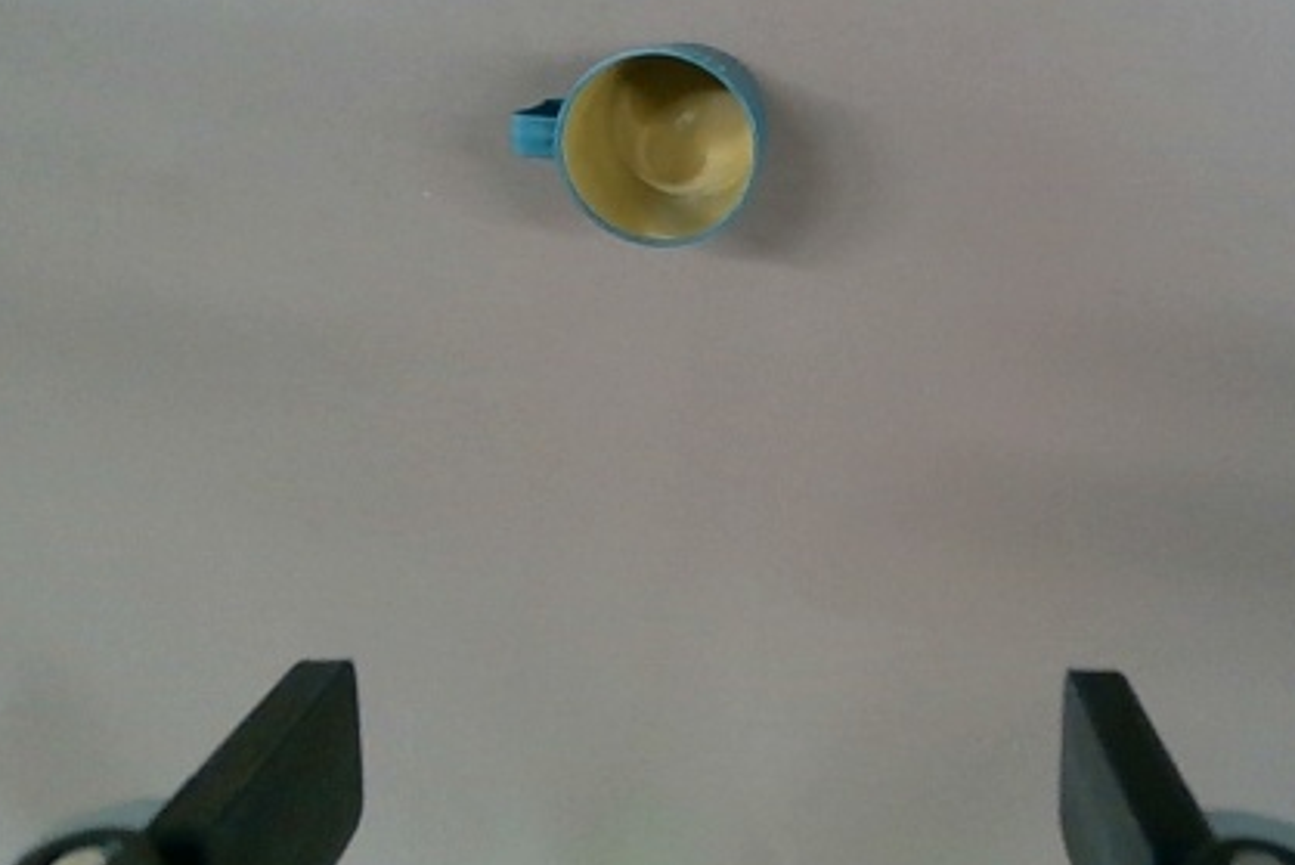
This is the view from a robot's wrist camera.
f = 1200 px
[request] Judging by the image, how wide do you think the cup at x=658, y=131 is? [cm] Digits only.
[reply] 9.7
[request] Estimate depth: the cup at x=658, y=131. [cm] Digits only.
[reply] 57.9
